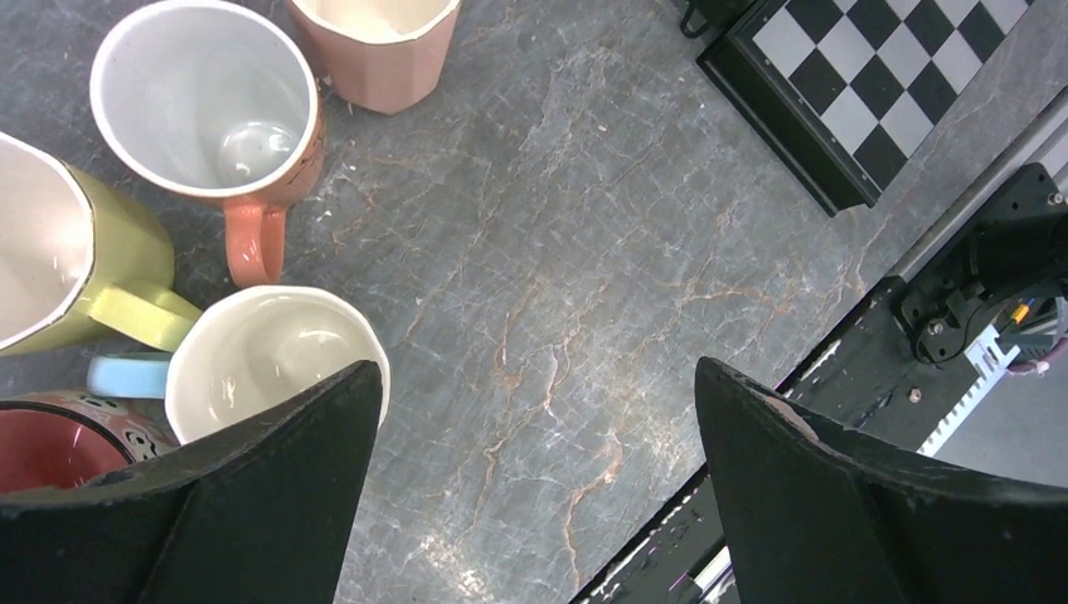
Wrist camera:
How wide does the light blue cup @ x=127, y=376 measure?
roughly 1.7 centimeters

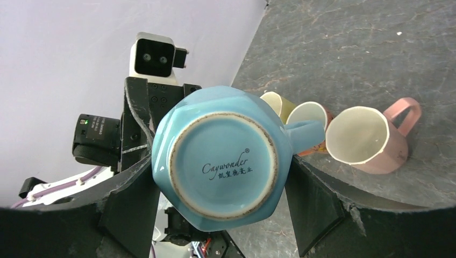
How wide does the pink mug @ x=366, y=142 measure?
roughly 11.5 centimeters

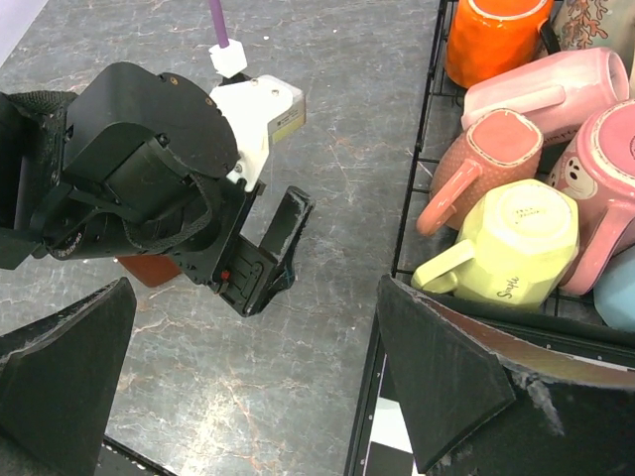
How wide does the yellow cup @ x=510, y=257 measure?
roughly 10.9 centimeters

